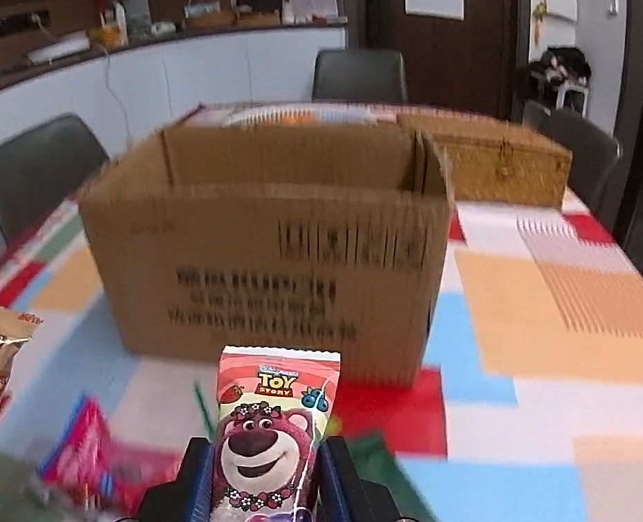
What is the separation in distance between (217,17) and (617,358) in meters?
2.177

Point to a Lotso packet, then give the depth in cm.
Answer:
(261, 516), 9.5 cm

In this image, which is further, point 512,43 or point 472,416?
point 512,43

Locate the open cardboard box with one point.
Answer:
[274,246]

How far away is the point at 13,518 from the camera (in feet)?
0.612

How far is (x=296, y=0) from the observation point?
6.299 ft

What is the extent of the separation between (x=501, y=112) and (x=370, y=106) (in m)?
1.545

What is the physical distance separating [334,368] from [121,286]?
20.6 cm

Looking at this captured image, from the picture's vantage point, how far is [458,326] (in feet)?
1.181

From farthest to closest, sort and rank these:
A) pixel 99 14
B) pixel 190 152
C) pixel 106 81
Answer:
1. pixel 99 14
2. pixel 106 81
3. pixel 190 152

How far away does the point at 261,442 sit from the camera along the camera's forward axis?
0.358 ft

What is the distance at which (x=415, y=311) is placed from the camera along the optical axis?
0.842 ft

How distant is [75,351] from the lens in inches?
12.91

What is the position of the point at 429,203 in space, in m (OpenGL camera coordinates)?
(0.056, 0.031, -0.217)

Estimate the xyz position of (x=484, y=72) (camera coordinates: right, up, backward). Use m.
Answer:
(0.970, 1.129, -2.217)

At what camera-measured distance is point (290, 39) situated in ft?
6.011

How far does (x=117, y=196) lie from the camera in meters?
0.236

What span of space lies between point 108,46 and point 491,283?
180.6cm

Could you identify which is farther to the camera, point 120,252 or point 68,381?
point 68,381
